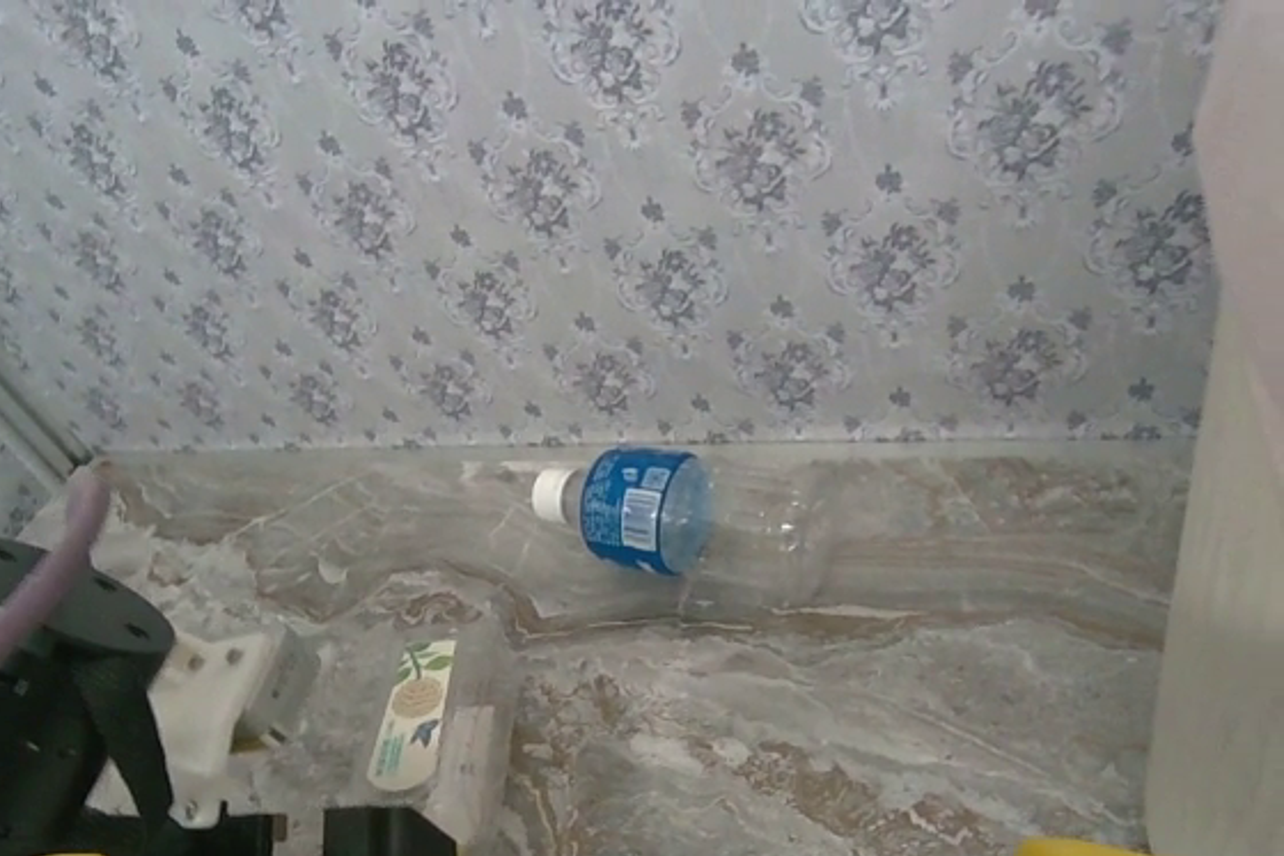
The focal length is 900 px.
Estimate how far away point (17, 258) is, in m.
0.65
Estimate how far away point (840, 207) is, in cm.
43.1
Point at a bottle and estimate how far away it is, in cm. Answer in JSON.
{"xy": [741, 528], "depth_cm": 48.8}
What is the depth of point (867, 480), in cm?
48.8
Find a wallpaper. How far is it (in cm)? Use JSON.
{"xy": [241, 223], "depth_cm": 55.6}
